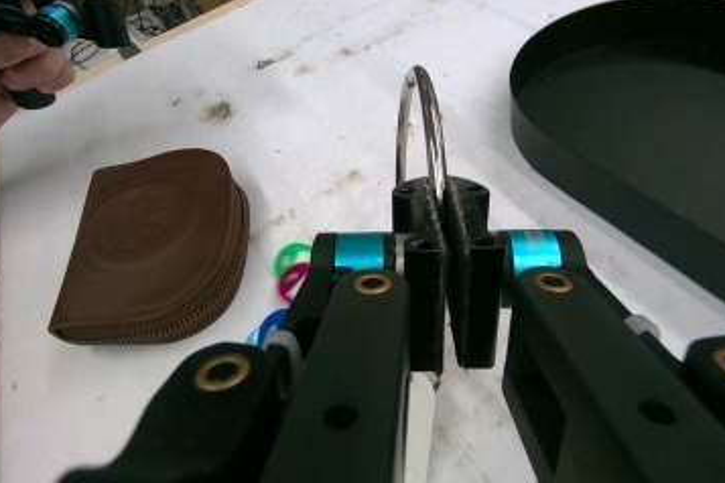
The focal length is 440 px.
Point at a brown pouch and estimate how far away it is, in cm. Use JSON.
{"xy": [159, 254], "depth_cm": 21.1}
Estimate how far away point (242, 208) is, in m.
0.239
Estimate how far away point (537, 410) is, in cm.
7.4
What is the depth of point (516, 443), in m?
0.158
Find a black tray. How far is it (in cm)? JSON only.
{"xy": [673, 88], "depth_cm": 25.7}
